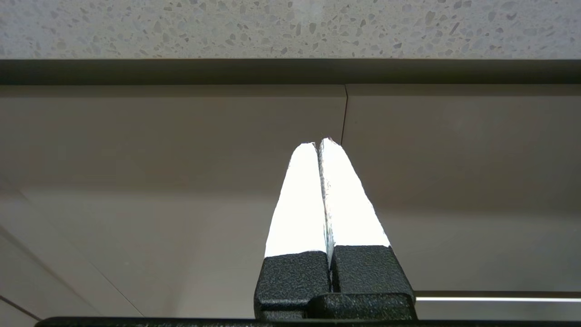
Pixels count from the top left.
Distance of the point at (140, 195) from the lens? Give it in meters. 0.42 meters
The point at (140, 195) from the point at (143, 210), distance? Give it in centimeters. 3 centimeters
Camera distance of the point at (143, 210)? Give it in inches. 17 inches
